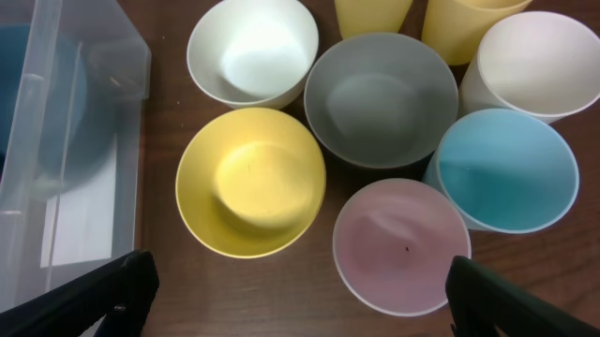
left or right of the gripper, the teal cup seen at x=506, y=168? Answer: Right.
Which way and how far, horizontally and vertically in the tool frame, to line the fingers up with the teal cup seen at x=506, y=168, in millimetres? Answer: 156 millimetres right and 24 millimetres down.
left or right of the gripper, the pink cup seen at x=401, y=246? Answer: Right.
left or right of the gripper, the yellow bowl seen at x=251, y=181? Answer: Left.
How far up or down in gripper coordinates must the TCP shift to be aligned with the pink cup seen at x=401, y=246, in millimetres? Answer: 90 millimetres down.
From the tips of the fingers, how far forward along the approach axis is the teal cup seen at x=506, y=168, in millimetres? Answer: 134 millimetres.
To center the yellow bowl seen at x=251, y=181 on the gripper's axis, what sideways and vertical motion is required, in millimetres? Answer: 43 millimetres left and 56 millimetres down.
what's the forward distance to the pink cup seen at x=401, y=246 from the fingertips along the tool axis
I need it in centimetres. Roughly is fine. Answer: 13 centimetres.
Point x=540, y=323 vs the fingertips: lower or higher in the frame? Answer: Lower.
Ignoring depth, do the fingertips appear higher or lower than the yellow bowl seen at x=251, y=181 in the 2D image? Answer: Lower.
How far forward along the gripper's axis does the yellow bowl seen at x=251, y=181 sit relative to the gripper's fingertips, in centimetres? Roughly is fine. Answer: 18 centimetres.
